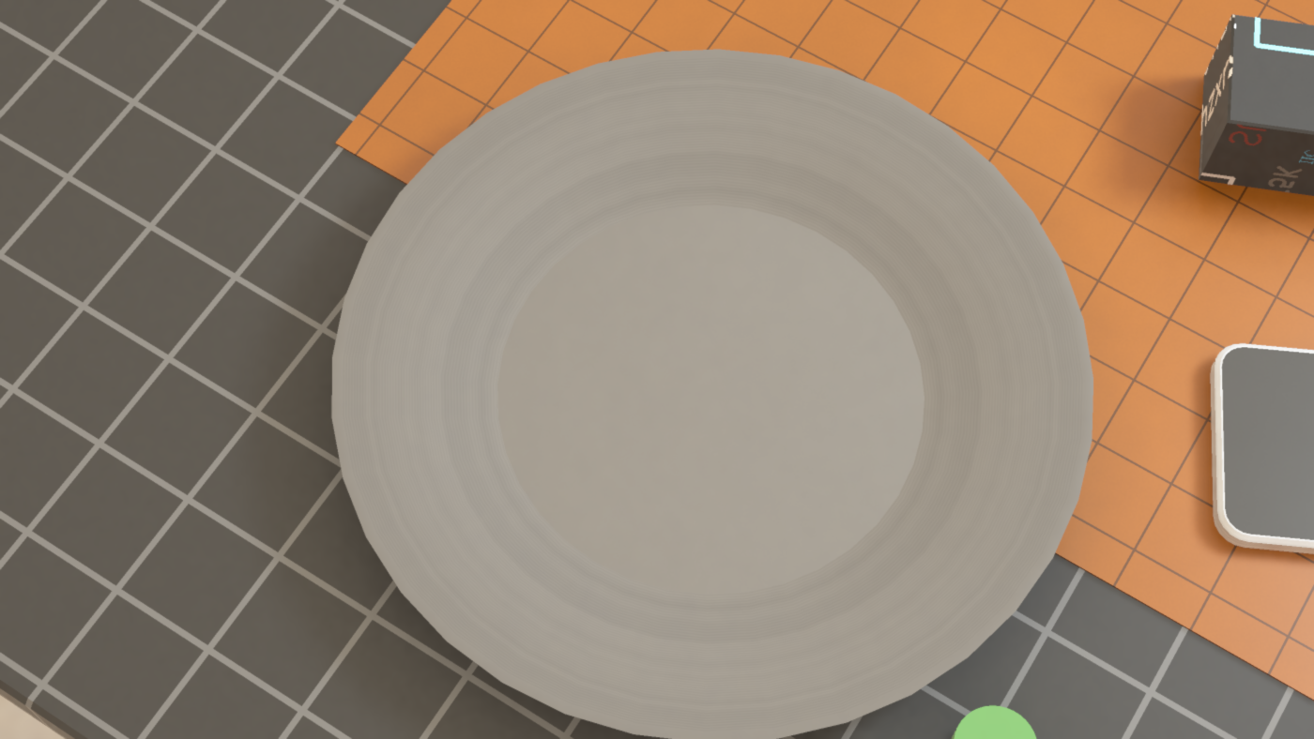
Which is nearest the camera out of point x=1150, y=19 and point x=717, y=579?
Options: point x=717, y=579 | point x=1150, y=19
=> point x=717, y=579
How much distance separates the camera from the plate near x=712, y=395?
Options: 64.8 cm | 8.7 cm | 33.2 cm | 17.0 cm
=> 64.8 cm
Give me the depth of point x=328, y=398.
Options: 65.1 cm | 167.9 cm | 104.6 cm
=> 65.1 cm
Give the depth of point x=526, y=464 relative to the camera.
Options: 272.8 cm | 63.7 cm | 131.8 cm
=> 63.7 cm
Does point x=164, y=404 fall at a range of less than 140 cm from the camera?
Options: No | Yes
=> Yes
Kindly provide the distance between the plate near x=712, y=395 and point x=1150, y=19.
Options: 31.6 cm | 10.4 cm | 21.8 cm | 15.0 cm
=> 21.8 cm
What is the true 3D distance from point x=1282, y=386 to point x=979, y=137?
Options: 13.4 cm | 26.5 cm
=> 13.4 cm
